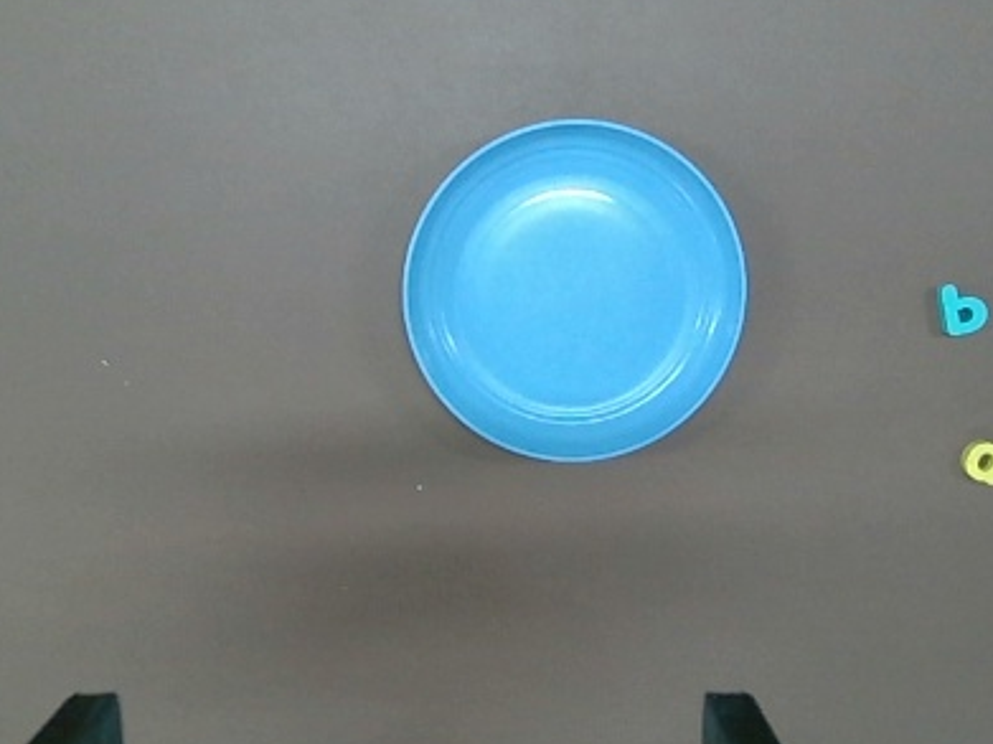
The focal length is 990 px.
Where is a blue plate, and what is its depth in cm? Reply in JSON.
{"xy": [575, 275], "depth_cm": 58.0}
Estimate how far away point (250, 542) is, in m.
0.611
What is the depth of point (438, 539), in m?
0.611
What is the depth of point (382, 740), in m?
0.630
